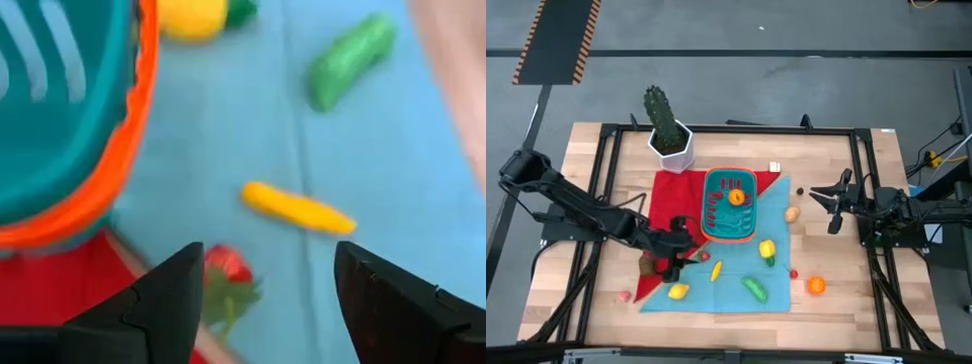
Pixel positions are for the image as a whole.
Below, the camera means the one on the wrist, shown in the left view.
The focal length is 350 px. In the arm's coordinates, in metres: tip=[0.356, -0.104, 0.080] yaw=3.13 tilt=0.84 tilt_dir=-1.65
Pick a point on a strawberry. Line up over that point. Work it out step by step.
Strawberry: at (224, 271)
Spot straight below the gripper: (240, 308)
Offset right in the image ~ -0.008 m
Offset up in the image ~ 0.014 m
Image right, in the arm's axes = (cos(yaw), sin(yaw)) = (cos(3.13), sin(3.13)) = (-1.000, 0.012)
Image up, in the arm's axes = (-sin(yaw), cos(yaw)) = (-0.012, -1.000)
Move = offset right * image right + offset up * image up = -0.008 * (-1.000, 0.012) + 0.014 * (-0.012, -1.000) = (0.008, -0.014) m
Target = tip + move = (0.356, -0.104) + (0.008, -0.014) = (0.364, -0.118) m
Length of the move = sqrt(0.008**2 + (-0.014)**2) = 0.016 m
Lined up to begin with (within 0.02 m)? 0.016 < 0.02, so yes
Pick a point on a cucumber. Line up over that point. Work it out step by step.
Cucumber: at (349, 61)
Spot straight below the gripper: (240, 308)
Offset right in the image ~ 0.074 m
Offset up in the image ~ 0.158 m
Image right, in the arm's axes = (cos(yaw), sin(yaw)) = (cos(3.13), sin(3.13)) = (-1.000, 0.012)
Image up, in the arm's axes = (-sin(yaw), cos(yaw)) = (-0.012, -1.000)
Move = offset right * image right + offset up * image up = 0.074 * (-1.000, 0.012) + 0.158 * (-0.012, -1.000) = (-0.076, -0.157) m
Target = tip + move = (0.356, -0.104) + (-0.076, -0.157) = (0.280, -0.261) m
Length of the move = sqrt((-0.076)**2 + (-0.157)**2) = 0.174 m
Lined up to begin with (within 0.02 m)? 0.174 >= 0.02, so no
